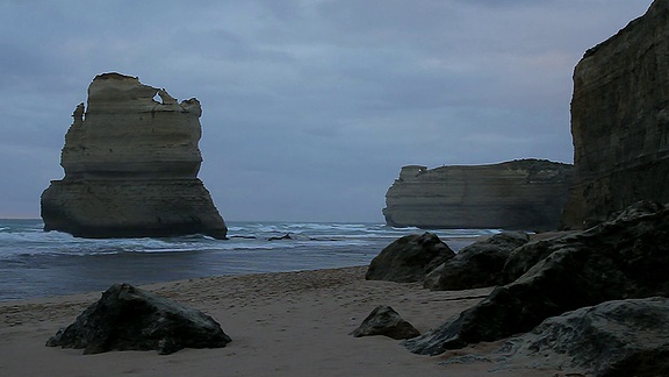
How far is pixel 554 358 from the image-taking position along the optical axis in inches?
156

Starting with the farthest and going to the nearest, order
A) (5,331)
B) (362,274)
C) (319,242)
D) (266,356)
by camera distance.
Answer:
1. (319,242)
2. (362,274)
3. (5,331)
4. (266,356)

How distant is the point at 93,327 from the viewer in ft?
19.7

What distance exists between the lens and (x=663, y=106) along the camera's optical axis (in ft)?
64.9

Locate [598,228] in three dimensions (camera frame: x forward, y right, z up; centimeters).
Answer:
(536, 214, -32)

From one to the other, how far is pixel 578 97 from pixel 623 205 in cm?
684

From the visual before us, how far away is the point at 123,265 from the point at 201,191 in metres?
22.0

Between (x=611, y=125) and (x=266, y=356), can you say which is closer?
(x=266, y=356)

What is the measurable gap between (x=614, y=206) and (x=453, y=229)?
145 feet

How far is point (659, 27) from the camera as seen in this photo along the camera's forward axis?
20.2 m

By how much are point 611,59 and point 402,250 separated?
17.2 meters

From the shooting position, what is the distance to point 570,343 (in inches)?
157

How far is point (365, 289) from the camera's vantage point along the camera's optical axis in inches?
395

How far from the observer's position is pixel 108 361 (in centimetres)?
529

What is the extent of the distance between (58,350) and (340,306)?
3.29m

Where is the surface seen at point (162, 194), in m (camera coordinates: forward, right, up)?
(39.88, -10.22, -0.38)

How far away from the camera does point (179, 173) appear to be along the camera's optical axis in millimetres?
40834

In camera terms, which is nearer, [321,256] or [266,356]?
[266,356]

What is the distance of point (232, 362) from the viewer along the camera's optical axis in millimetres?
4989

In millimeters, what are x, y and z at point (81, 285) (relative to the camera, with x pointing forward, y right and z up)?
(13792, -5168, -1986)

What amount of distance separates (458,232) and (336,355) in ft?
189

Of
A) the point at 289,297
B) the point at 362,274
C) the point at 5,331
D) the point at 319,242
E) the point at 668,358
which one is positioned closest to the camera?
the point at 668,358

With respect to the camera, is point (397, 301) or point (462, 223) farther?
point (462, 223)
